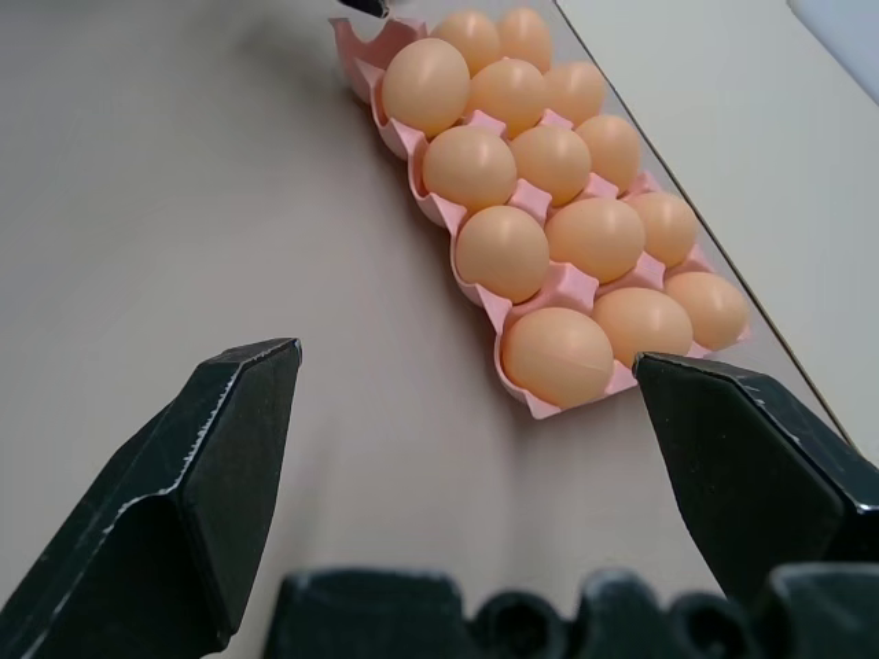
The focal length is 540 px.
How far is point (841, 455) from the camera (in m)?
0.062
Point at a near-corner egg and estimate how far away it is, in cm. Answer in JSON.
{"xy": [501, 250], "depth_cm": 21.3}
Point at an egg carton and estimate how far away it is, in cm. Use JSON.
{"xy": [569, 288], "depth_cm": 22.4}
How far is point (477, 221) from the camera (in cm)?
21.9
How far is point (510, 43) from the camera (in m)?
0.300
